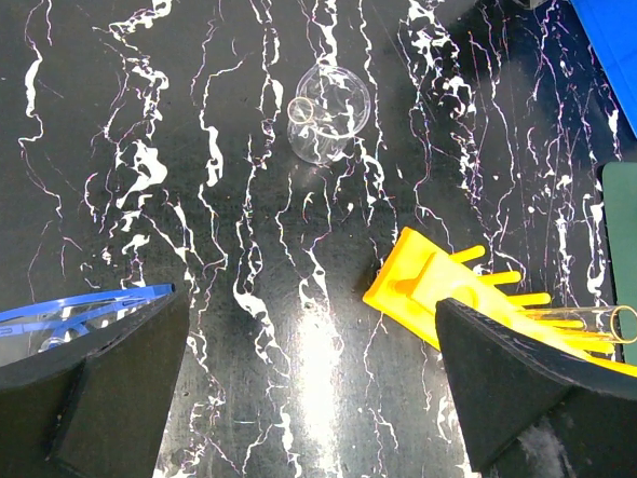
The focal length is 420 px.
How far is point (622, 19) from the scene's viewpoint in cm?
42.9

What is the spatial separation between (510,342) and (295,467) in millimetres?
292

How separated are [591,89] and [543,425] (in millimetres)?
501

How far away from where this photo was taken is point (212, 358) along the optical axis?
334 millimetres

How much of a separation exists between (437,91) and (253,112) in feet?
0.606

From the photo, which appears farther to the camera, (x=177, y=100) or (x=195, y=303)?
(x=177, y=100)

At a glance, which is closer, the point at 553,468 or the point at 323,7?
the point at 553,468

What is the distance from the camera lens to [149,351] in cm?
11.1

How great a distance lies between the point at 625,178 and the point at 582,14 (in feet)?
0.612

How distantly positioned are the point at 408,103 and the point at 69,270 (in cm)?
33.1

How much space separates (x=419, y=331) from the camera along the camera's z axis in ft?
1.170

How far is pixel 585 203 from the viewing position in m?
0.436

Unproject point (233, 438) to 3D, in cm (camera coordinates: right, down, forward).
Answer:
(-6.7, 15.8, 32.8)

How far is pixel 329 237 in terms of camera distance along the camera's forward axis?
371 mm

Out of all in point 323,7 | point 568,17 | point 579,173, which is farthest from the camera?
point 568,17

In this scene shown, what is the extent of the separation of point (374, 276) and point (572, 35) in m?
0.362

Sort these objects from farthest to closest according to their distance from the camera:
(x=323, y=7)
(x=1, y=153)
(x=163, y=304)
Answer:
(x=323, y=7) > (x=1, y=153) > (x=163, y=304)

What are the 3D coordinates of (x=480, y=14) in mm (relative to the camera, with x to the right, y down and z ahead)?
(171, -236, 445)

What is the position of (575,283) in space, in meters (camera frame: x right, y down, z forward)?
(0.259, 0.045, 0.418)

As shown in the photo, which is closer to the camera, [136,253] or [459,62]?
[136,253]

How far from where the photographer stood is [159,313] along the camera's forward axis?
0.390 ft

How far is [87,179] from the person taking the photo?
33.6 cm

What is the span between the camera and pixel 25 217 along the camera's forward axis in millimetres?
321
